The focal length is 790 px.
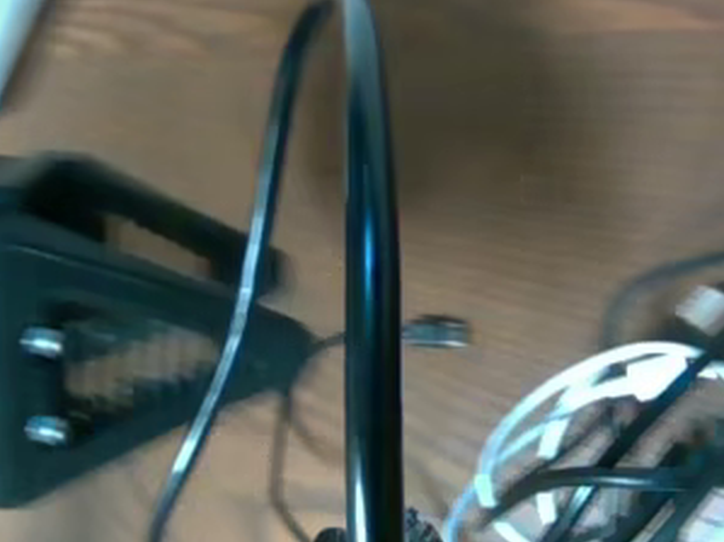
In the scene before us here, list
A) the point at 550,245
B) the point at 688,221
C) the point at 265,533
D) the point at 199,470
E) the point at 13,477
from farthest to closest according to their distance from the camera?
the point at 199,470 → the point at 265,533 → the point at 550,245 → the point at 688,221 → the point at 13,477

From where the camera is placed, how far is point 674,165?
24.8 cm

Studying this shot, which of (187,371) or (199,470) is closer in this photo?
(187,371)

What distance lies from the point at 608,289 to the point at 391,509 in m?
0.193

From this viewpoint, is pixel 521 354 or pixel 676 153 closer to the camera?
pixel 676 153

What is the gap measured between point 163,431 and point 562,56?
0.188 metres

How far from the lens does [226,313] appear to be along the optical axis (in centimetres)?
18.7

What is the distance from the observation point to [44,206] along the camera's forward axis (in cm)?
22.5

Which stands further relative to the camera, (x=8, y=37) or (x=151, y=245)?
(x=151, y=245)

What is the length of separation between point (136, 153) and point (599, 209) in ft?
0.920

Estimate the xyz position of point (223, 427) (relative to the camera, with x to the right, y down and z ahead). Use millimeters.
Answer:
(-65, 74, 368)

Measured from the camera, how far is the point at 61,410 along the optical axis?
0.174 meters

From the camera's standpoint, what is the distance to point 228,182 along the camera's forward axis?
39.1 centimetres

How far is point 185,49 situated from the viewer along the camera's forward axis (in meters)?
0.431

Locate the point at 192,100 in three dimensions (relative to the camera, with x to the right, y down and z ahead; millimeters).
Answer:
(-89, -89, 421)

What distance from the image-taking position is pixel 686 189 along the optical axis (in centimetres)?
24.5

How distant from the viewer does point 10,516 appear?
1.610ft

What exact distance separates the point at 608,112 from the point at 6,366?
20.1 cm

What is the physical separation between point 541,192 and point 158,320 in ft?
0.499

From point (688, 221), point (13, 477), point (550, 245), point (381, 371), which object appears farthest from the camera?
point (550, 245)

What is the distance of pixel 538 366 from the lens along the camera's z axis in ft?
0.877

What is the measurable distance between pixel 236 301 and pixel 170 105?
0.891 ft

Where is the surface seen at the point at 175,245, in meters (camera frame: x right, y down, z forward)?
(-0.058, -0.008, 0.247)
